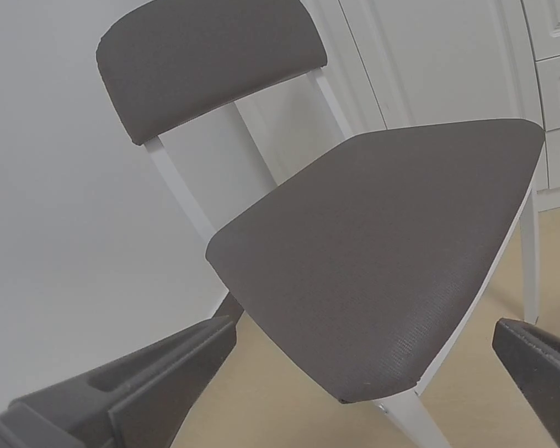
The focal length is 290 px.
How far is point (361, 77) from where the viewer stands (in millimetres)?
619

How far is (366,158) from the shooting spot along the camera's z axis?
400 mm

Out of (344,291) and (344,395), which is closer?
(344,395)

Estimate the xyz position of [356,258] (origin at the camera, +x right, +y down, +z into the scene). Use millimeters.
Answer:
(62, 29, 232)

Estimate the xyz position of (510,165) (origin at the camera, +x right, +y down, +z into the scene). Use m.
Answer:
(0.221, -0.053, 0.213)

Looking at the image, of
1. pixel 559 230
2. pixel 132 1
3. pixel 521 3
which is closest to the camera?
pixel 521 3

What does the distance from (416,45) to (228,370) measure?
99.6 cm

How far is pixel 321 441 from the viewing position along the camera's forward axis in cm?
51.8

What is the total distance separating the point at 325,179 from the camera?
40.5cm

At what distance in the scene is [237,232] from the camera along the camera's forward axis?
413 mm

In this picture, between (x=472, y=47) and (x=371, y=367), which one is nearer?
(x=371, y=367)

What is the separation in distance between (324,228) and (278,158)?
0.601 m

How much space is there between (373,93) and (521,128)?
440 mm

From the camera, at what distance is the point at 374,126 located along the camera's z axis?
0.684m

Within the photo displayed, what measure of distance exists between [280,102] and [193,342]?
76.0 cm

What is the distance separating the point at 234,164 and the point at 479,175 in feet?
3.088

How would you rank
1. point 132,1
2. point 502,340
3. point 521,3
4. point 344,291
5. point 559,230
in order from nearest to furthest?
point 502,340
point 344,291
point 521,3
point 559,230
point 132,1

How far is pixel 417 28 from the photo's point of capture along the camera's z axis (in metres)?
0.491

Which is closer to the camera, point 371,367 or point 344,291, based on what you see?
point 371,367

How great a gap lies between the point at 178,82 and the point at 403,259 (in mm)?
394

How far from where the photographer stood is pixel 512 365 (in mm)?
67

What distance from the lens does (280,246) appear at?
1.033 feet

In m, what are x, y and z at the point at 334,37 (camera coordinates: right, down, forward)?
(0.109, -0.443, 0.587)
